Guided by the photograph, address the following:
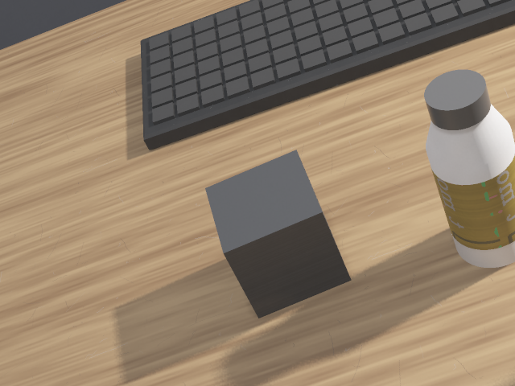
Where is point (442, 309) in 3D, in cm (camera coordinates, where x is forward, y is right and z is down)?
(53.3, 9.8, 6.2)

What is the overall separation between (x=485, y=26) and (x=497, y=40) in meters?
0.01

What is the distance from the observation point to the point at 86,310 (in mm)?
626

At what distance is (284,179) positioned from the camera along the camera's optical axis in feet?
1.84

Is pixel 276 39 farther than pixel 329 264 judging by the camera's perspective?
Yes

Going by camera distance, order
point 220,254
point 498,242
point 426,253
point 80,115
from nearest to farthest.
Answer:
point 498,242
point 426,253
point 220,254
point 80,115

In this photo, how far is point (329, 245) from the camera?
54.9cm

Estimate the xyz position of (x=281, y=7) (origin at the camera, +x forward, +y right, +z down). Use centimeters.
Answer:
(76.5, 1.8, -14.1)

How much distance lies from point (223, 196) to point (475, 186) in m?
0.14

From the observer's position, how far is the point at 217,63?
0.74 metres

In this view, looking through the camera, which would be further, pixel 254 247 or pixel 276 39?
pixel 276 39

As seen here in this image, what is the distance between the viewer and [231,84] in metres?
0.71

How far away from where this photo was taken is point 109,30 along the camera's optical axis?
864 mm

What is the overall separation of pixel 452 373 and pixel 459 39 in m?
0.27

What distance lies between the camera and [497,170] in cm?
49.6

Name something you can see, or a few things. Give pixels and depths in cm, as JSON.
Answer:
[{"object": "block", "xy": [276, 235], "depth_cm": 53.6}]

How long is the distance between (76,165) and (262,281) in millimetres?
239

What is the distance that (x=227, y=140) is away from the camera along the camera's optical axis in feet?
2.29
